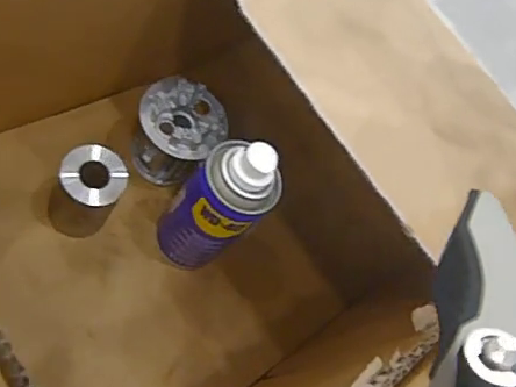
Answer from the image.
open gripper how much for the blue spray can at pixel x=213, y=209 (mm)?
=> 42 mm
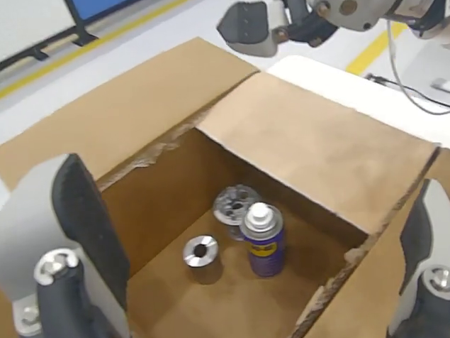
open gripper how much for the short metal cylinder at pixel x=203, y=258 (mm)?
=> 39 mm
